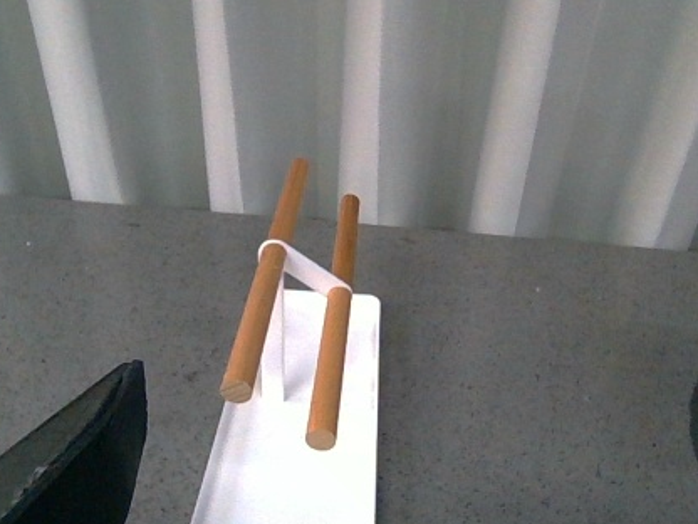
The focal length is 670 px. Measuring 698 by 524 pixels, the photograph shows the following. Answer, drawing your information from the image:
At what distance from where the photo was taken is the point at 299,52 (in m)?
0.648

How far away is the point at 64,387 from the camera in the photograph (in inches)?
19.50

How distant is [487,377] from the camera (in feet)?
1.710

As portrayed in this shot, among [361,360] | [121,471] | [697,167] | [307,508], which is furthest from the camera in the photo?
[697,167]

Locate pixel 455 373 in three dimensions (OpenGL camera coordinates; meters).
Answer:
(0.083, -0.087, -0.524)

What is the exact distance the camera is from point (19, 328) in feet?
1.802

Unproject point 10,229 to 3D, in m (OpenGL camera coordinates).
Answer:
(-0.345, 0.034, -0.681)

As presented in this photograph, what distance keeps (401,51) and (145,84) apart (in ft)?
0.881

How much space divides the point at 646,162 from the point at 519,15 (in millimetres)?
209

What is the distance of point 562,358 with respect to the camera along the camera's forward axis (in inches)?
21.43

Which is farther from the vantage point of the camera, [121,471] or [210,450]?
[210,450]

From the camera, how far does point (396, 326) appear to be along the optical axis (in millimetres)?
571

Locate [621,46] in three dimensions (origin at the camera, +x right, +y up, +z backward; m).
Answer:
(0.254, 0.201, -0.617)

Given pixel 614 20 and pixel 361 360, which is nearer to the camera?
pixel 361 360

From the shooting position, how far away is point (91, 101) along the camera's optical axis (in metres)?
0.659

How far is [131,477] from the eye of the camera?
0.315 feet

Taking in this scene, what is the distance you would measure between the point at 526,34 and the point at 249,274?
0.332 m

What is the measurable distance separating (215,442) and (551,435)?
0.764 feet

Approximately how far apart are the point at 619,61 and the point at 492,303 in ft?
0.852

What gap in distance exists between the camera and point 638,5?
0.594 metres

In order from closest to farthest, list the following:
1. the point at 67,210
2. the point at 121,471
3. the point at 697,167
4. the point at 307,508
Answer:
the point at 121,471
the point at 307,508
the point at 697,167
the point at 67,210

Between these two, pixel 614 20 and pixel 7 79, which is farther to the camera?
pixel 7 79

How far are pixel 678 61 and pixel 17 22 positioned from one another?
63.3 cm
